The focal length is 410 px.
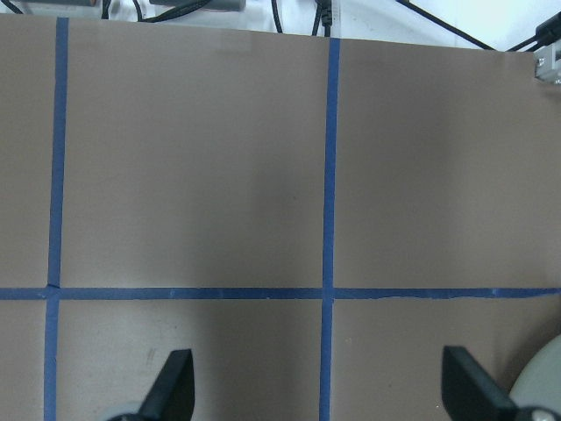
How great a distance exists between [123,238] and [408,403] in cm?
30.3

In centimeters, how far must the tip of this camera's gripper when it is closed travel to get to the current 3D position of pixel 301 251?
21.4

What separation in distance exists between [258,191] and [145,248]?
111 millimetres

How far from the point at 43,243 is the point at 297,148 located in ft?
0.773

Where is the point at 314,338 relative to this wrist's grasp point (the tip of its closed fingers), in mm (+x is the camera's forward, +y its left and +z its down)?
(213, -16, 59)

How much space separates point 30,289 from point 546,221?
1.585 feet

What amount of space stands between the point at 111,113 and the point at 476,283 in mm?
372

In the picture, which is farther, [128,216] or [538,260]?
[538,260]

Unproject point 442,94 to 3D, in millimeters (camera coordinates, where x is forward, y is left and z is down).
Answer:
(390, -153, -113)

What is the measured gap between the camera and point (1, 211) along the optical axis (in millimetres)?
343

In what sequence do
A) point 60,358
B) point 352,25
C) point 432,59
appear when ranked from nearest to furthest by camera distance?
1. point 60,358
2. point 432,59
3. point 352,25

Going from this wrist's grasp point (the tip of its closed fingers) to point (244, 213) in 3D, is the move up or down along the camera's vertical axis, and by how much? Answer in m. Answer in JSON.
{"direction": "up", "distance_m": 0.056}

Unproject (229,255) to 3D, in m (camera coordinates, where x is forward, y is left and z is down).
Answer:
(0.365, 0.048, 0.039)

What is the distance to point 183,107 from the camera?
0.362m

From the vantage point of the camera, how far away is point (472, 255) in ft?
1.288

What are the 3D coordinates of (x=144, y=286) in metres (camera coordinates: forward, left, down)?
(0.356, 0.121, 0.065)

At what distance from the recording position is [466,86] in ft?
1.290

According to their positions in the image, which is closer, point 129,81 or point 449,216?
point 129,81

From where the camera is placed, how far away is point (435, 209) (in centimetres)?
38.9

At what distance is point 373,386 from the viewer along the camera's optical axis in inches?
14.94

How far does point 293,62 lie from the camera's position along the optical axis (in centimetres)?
37.4

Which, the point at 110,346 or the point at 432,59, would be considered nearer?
the point at 110,346

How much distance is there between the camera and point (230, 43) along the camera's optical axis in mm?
367

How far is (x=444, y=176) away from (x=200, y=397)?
0.304 m

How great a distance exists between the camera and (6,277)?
34.2 centimetres

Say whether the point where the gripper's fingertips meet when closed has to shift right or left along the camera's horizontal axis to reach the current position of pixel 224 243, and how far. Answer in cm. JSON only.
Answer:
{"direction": "left", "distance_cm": 6.5}

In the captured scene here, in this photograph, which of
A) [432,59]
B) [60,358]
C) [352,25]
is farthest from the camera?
[352,25]
